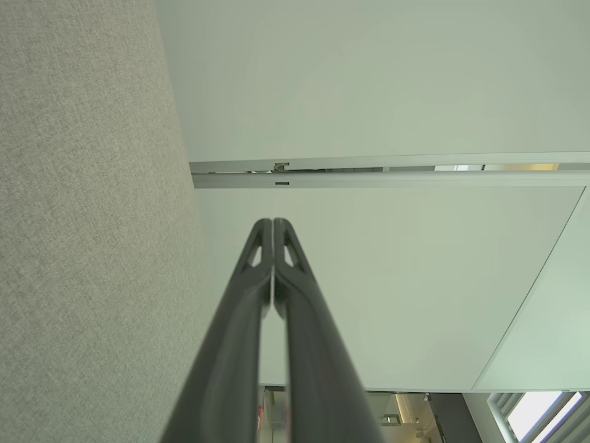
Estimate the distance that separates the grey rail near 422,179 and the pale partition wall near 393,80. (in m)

0.228 metres or so.

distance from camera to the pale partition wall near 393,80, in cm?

Roughly 59.7 centimetres.

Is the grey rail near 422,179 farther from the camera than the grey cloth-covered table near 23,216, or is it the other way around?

the grey rail

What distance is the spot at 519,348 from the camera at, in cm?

Depth: 100.5 centimetres.

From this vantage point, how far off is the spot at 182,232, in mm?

The depth is 385 millimetres.

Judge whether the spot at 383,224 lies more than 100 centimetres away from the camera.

Nope.

